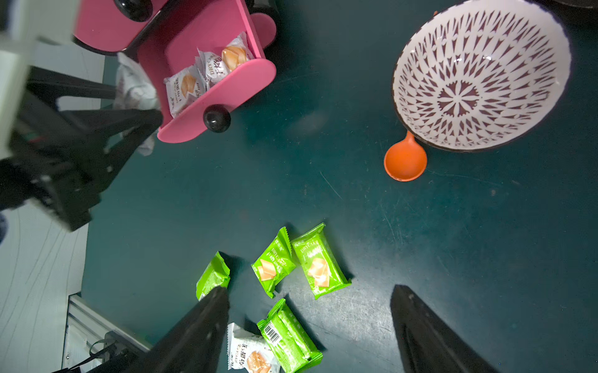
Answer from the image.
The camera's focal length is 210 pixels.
> Pick the item nearer the photo's right edge: the orange scoop at column 405, row 158 or the white biscuit-printed packet at column 250, row 352? Answer in JSON.
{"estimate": "the orange scoop"}
> If you ran np.flipud on the photo, which side would the patterned bowl at column 480, row 76 appear on, right or left? Answer in JSON.
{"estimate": "right"}
> Does moving the patterned bowl at column 480, row 76 to the image centre require decreasing its x-coordinate? Answer in JSON.
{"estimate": "yes"}
> If I want a cropped picture showing the orange scoop at column 405, row 158 without the white biscuit-printed packet at column 250, row 352, should I cut from the right or left side? Answer in JSON.
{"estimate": "left"}
